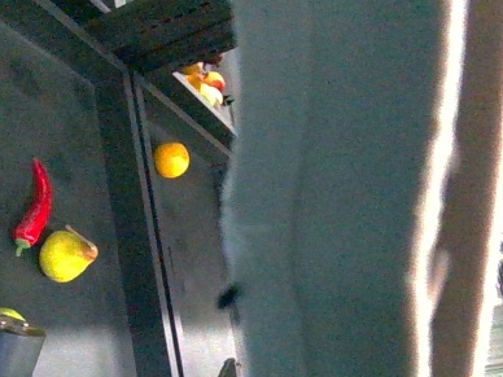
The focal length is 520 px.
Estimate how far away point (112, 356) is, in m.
0.802
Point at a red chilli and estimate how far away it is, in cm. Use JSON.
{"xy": [29, 232], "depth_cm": 66.0}
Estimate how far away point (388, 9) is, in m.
0.050
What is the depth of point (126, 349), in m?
0.837
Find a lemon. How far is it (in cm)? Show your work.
Position in the image: (173, 158)
Edge pixels: (168, 143), (176, 177)
Apparent span = sqrt((176 - 168)^2 + (177 - 143)^2) = 35 px
Actual span: about 7.3 cm
Depth = focal length * actual span / apparent span = 520 * 7.3 / 35 = 108.5 cm
